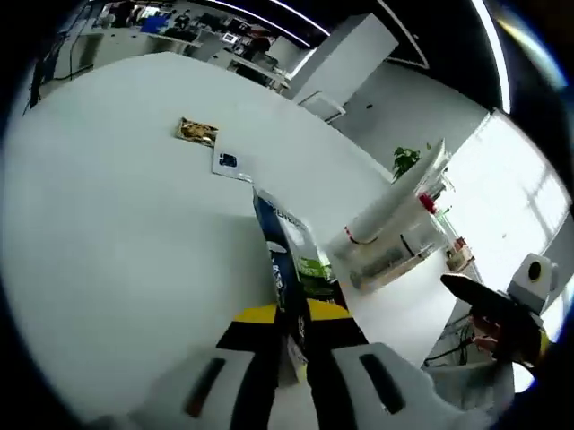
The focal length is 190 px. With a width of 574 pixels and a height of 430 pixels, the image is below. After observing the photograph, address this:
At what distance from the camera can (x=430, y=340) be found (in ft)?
0.723

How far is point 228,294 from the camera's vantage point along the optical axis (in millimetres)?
125

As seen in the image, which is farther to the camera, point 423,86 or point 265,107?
point 423,86

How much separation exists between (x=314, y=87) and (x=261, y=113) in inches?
97.27

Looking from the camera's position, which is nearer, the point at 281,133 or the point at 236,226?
the point at 236,226

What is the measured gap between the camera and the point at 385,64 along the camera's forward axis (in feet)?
8.374

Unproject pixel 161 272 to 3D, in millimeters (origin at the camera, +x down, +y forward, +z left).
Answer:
(41, 105, 89)

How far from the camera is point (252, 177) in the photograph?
0.781ft

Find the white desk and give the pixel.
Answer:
[117, 206]

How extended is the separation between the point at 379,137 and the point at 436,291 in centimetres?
282.6

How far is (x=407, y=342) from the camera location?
0.622 feet

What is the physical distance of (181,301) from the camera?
0.101 m

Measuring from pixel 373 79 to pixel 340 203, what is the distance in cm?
388.8

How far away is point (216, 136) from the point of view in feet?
0.834

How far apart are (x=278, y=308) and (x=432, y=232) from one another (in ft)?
0.527

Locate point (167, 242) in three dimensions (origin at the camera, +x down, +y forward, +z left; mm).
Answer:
(21, 121, 94)

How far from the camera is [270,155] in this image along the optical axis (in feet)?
1.018

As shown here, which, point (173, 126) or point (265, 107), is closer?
point (173, 126)
